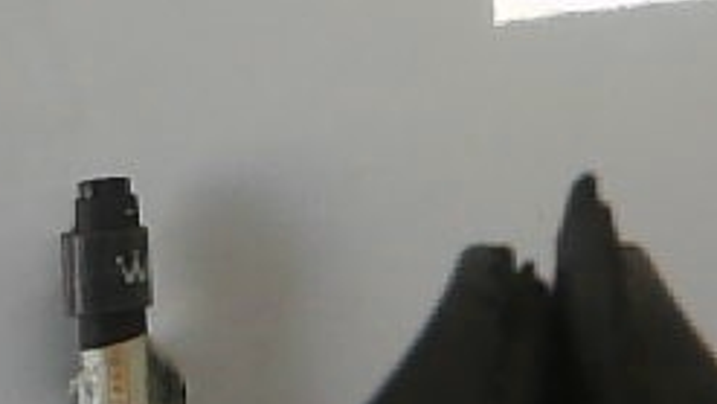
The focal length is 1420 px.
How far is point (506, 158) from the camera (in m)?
0.403
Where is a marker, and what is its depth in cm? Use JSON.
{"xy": [108, 245], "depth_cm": 36.5}
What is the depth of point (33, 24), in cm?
39.1
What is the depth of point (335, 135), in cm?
39.8
